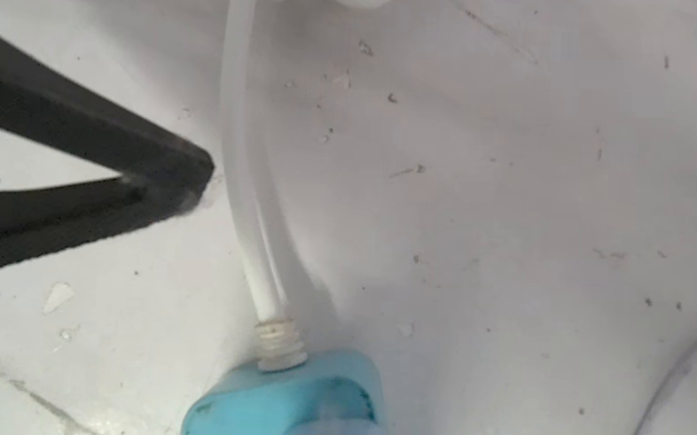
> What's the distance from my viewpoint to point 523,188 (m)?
Approximately 0.166 metres.
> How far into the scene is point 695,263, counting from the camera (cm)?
Approximately 16.2 centimetres.
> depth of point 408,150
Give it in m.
Approximately 0.170 metres.
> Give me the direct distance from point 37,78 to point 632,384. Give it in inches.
Approximately 6.1 inches.
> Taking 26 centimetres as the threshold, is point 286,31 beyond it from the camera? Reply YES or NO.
NO.
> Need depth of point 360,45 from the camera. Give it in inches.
Approximately 6.8 inches.
